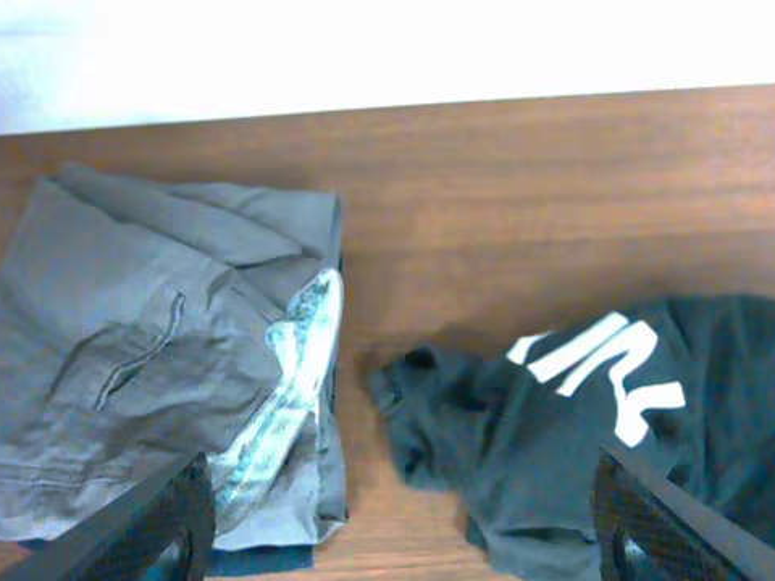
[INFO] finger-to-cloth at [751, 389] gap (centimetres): 34.9
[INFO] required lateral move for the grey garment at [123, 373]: left
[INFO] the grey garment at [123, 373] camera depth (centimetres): 36.9
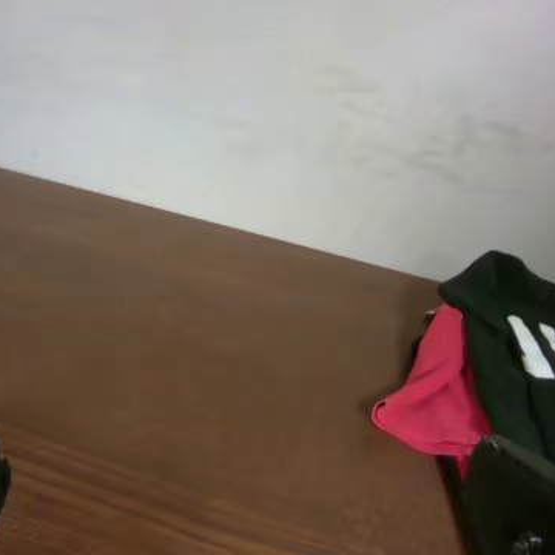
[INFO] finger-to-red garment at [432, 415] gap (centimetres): 31.8
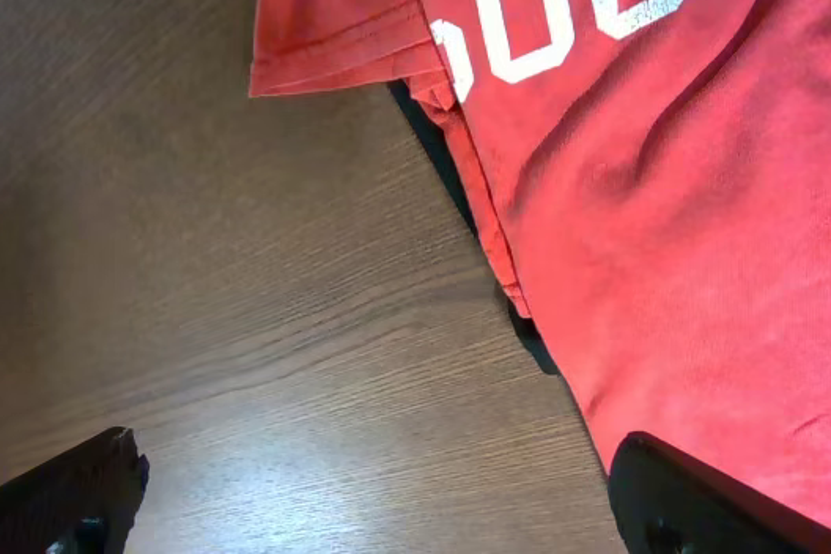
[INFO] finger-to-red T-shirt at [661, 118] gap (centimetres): 14.6
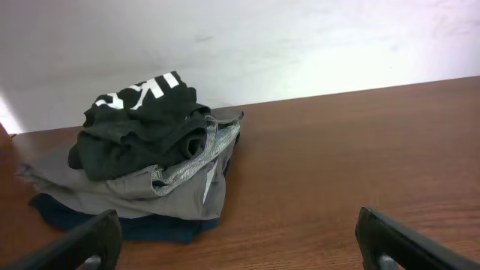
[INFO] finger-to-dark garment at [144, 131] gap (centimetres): 27.5
